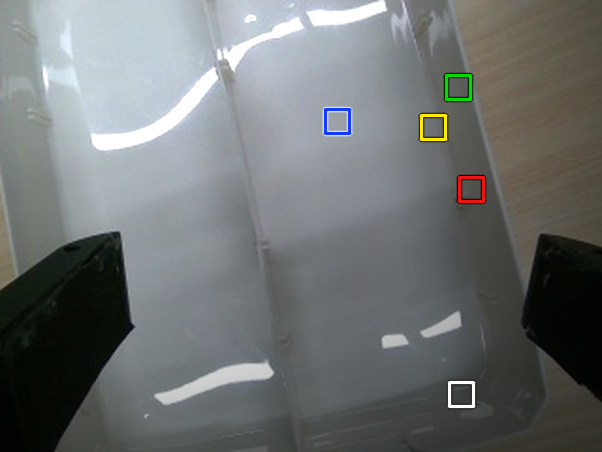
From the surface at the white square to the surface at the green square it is 12.4 cm.
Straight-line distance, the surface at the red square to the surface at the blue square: 6.1 cm.
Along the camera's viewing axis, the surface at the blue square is 17.1 cm out.
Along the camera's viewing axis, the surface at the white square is 16.3 cm out.
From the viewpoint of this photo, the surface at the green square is 17.0 cm away.
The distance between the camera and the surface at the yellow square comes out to 16.9 cm.
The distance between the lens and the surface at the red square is 16.8 cm.
